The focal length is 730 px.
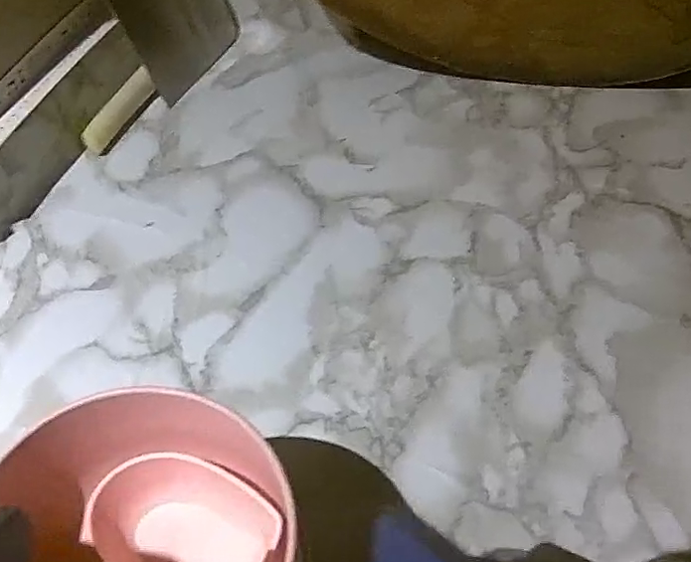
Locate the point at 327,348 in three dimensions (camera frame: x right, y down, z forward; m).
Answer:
(-0.008, 0.032, 0.349)

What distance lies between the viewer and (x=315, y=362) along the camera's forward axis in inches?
13.61

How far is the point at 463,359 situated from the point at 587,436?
0.067m

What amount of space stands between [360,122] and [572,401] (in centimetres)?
21.8

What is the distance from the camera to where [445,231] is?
386 millimetres

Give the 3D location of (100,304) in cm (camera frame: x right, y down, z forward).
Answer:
(-13.1, 1.2, 38.4)

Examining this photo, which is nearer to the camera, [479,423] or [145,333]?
[479,423]

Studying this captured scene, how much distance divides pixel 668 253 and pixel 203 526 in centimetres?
26.9

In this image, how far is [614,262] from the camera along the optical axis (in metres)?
0.361

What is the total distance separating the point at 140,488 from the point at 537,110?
326 mm

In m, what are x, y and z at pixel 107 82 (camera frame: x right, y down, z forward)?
(-0.157, -0.138, 0.474)

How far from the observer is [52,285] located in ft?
1.307

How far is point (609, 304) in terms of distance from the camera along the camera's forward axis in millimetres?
345

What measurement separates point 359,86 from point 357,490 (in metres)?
0.272

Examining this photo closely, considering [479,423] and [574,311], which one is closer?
[479,423]

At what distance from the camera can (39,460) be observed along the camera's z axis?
216 millimetres

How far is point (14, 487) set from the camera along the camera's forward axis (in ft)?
0.687

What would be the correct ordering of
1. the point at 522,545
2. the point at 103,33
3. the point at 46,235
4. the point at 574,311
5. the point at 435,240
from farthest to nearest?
1. the point at 103,33
2. the point at 46,235
3. the point at 435,240
4. the point at 574,311
5. the point at 522,545

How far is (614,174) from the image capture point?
0.397 metres

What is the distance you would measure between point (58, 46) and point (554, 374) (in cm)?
36.2

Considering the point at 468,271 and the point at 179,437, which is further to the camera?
the point at 468,271

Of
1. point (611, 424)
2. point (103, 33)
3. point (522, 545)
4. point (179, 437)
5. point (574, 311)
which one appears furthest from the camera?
point (103, 33)

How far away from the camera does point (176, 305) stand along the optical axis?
1.239 feet
